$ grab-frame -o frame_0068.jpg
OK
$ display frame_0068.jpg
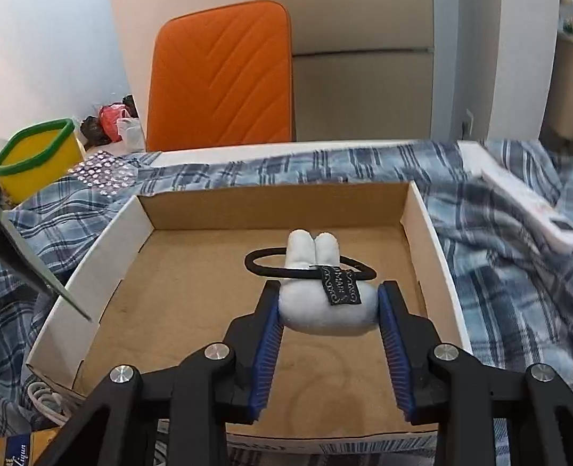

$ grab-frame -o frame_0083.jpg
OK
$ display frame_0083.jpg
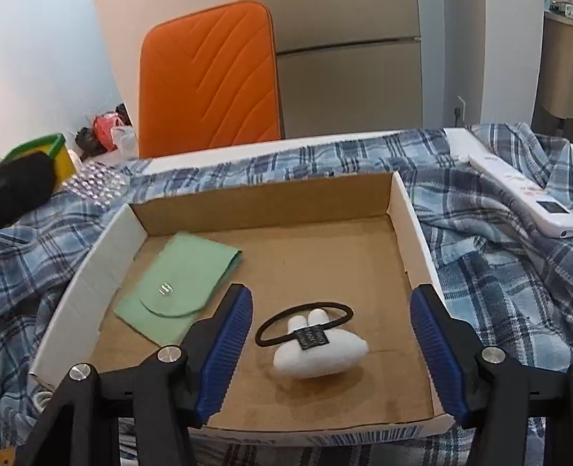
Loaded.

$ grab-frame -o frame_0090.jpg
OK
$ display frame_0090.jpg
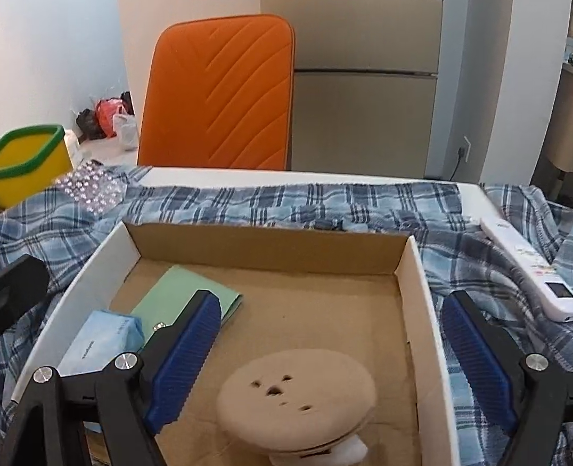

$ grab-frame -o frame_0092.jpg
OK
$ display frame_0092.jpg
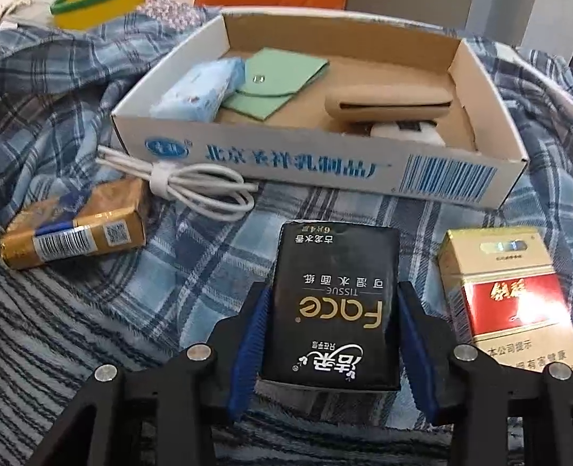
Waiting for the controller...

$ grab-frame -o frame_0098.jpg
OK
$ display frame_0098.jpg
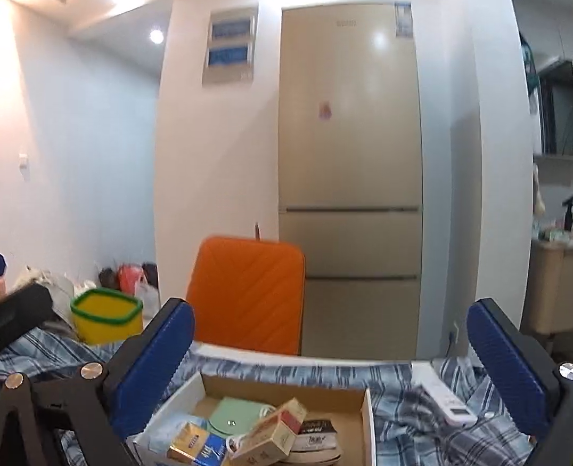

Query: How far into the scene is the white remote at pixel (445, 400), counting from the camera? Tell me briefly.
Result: The camera is 14.1 inches from the white remote at pixel (445, 400).
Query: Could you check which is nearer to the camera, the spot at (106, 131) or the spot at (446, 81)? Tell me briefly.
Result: The spot at (446, 81), by the look of it.
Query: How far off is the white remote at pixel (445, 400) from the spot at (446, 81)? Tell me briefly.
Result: It's about 63.7 inches.
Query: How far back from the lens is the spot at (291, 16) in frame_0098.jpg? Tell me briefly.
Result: Looks like 42.9 inches.
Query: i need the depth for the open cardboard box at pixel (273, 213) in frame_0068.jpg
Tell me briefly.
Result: The depth is 10.5 inches.
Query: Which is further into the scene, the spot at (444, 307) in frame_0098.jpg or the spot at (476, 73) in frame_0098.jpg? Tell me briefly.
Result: The spot at (444, 307) in frame_0098.jpg is farther.
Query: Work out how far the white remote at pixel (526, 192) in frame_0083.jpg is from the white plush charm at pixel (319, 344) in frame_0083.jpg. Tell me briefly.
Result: It's about 7.6 inches.
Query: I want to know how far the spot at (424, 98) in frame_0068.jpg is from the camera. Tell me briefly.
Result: Roughly 35.0 inches.
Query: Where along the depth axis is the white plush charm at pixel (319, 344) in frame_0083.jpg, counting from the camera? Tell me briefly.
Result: Roughly 6.0 inches.
